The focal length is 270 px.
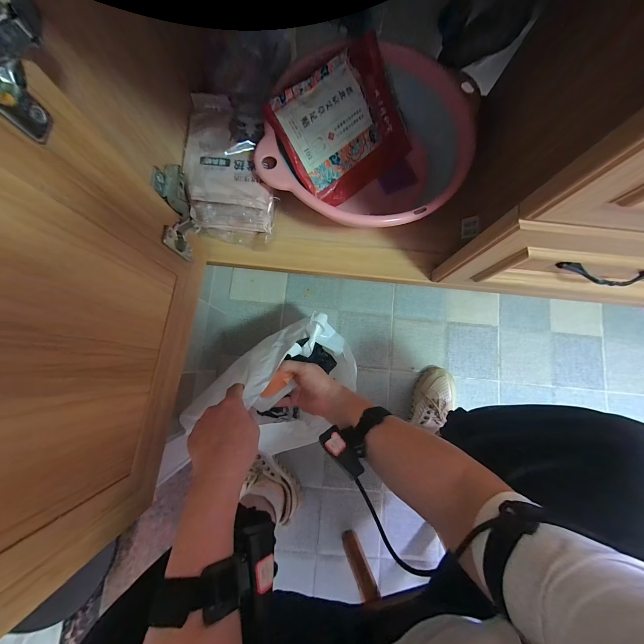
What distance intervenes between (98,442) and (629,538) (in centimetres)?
57.9

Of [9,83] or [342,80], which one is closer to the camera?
[9,83]

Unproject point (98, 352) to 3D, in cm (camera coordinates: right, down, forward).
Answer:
(-19.4, 2.7, 23.8)

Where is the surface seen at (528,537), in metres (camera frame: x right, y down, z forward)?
(0.167, 0.174, 0.222)

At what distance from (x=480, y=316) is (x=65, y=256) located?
0.85m

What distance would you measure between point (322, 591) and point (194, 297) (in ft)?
2.36

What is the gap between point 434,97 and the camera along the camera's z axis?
383 mm

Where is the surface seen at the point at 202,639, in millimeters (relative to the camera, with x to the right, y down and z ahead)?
(-90, 238, 206)

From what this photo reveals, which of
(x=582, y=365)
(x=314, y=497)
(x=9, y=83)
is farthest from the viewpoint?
(x=582, y=365)

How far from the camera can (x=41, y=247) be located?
178mm

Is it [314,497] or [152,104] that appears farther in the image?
[314,497]

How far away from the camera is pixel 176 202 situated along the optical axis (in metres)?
0.33

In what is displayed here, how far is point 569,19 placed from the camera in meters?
0.30

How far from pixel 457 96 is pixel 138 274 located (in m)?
0.45

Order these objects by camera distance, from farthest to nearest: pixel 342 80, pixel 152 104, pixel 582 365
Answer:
pixel 582 365
pixel 342 80
pixel 152 104

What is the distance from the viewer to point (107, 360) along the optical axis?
0.25 metres

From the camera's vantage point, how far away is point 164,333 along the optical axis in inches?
12.94

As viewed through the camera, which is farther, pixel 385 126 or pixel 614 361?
pixel 614 361

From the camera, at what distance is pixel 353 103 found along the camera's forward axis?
0.38 m

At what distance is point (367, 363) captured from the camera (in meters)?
0.74

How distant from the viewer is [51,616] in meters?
0.55

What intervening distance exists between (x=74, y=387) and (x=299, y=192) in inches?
11.79

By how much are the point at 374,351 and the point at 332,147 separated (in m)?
0.50
